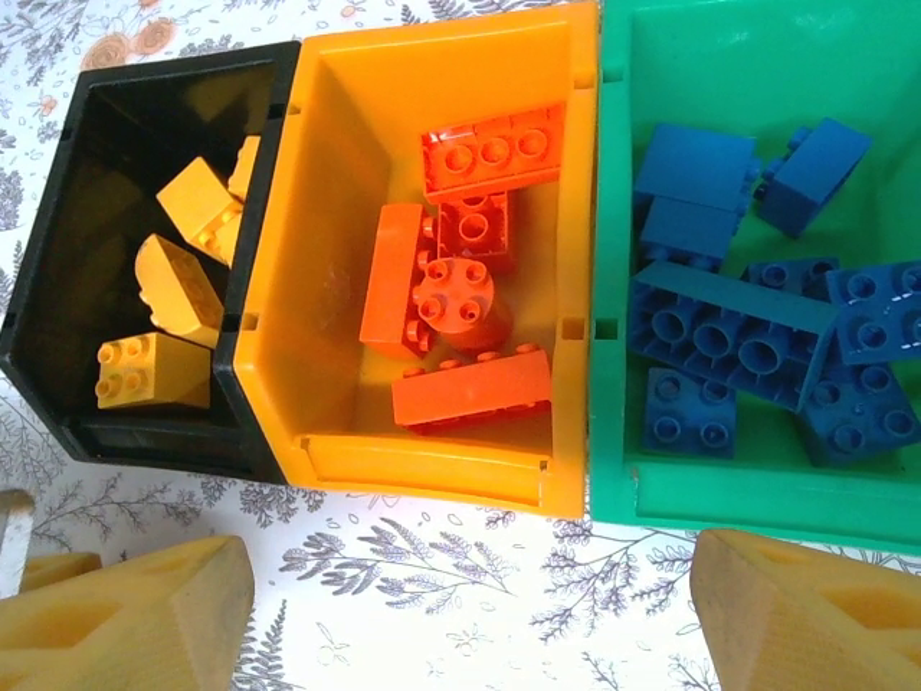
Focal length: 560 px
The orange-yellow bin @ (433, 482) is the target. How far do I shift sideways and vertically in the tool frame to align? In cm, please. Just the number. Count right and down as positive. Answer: (-1.2, +6.4)
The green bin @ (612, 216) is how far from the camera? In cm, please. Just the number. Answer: 17.4
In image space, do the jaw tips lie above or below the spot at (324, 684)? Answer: above
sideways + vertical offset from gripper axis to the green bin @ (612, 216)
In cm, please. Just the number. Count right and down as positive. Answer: (+4.5, -3.4)
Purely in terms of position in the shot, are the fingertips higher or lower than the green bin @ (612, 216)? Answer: lower
